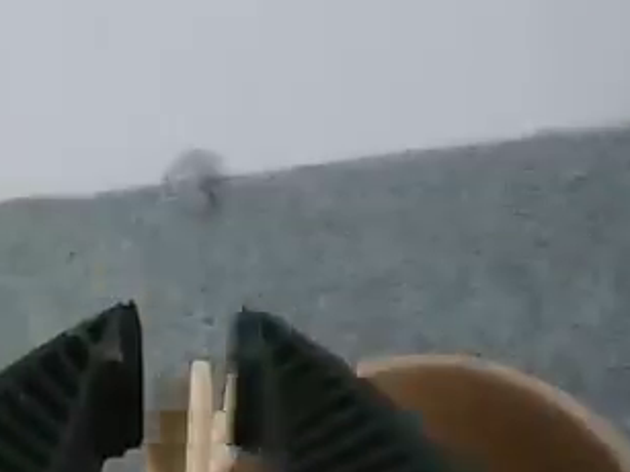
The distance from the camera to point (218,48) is 46.5 centimeters.
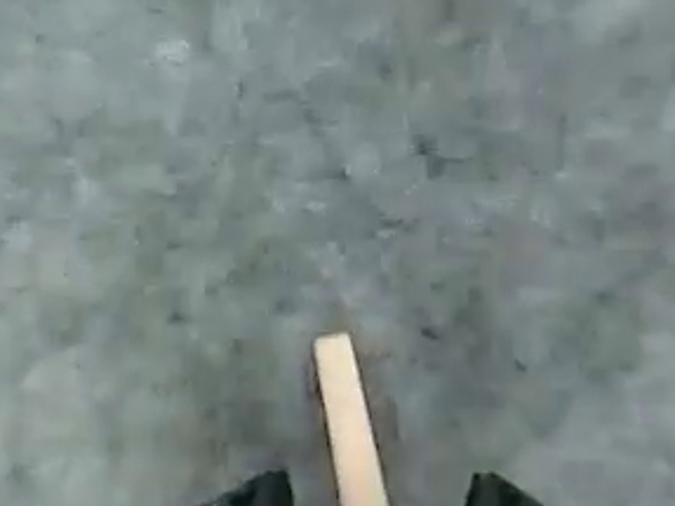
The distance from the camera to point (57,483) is 13.4 centimeters.
